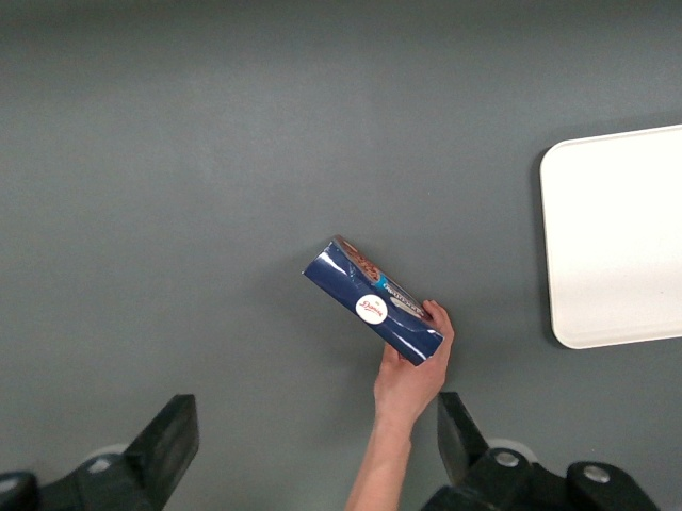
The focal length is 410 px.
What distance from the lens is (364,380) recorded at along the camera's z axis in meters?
0.52

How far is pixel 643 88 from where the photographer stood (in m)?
0.45

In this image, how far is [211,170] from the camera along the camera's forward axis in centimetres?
47.5

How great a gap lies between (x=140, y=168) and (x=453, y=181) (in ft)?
1.19

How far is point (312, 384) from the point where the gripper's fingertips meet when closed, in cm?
37.2

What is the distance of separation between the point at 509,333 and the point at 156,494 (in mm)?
462

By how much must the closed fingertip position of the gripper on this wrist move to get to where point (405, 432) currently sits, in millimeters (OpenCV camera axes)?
(77, 128, 269)

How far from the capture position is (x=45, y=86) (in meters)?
0.47

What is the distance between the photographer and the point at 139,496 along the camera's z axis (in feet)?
0.28

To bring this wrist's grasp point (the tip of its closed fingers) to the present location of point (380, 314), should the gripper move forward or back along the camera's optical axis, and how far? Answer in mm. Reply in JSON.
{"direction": "forward", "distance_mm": 243}

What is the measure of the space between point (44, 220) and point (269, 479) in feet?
1.40

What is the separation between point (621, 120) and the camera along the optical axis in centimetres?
45.9

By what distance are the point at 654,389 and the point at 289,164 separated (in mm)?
522

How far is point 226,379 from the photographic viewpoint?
51.9cm

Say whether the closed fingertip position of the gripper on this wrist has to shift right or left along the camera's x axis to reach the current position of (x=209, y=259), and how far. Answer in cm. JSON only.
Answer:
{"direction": "left", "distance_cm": 14.8}

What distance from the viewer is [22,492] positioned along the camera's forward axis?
0.318 feet

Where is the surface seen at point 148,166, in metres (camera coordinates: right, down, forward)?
(-0.226, -0.109, 0.476)

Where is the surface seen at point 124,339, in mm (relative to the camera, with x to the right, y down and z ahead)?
(-273, 97, 511)

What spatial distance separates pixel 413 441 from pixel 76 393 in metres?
0.44

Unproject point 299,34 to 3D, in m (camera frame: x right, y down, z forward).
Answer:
(-0.049, -0.251, 0.455)

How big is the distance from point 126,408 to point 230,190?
31.2 centimetres

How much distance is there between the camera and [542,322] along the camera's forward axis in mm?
499
